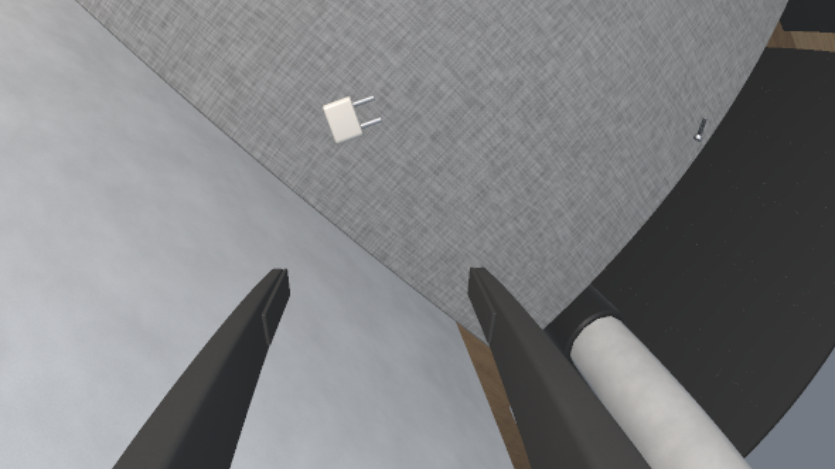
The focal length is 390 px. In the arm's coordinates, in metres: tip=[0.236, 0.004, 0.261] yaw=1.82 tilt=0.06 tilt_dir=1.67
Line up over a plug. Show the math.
Plug: at (347, 119)
Where the gripper would land: (365, 169)
Offset right in the image ≈ -0.014 m
Offset up in the image ≈ 0.045 m
Image right, in the arm's axes = (cos(yaw), sin(yaw)) = (cos(1.82), sin(1.82)) = (-0.247, 0.969)
Image up, in the arm's axes = (-sin(yaw), cos(yaw)) = (-0.969, -0.247)
Move = offset right × image right + offset up × image up = -0.014 × (-0.247, 0.969) + 0.045 × (-0.969, -0.247) = (-0.040, -0.025) m
Target = tip + move = (0.236, 0.004) + (-0.040, -0.025) = (0.196, -0.021) m
Length of the move = √((-0.040)² + (-0.025)²) = 0.047 m
Already lined up (within 0.02 m)? 0.047 ≥ 0.02, so no
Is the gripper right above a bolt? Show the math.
Bolt: at (699, 132)
Where the gripper would land: (365, 169)
Offset right in the image ≈ 0.378 m
Offset up in the image ≈ 0.054 m
Image right, in the arm's axes = (cos(yaw), sin(yaw)) = (cos(1.82), sin(1.82)) = (-0.247, 0.969)
Image up, in the arm's axes = (-sin(yaw), cos(yaw)) = (-0.969, -0.247)
Move = offset right × image right + offset up × image up = 0.378 × (-0.247, 0.969) + 0.054 × (-0.969, -0.247) = (-0.146, 0.353) m
Target = tip + move = (0.236, 0.004) + (-0.146, 0.353) = (0.090, 0.357) m
Length of the move = √((-0.146)² + 0.353²) = 0.382 m
Lined up (within 0.02 m)? 0.382 ≥ 0.02, so no
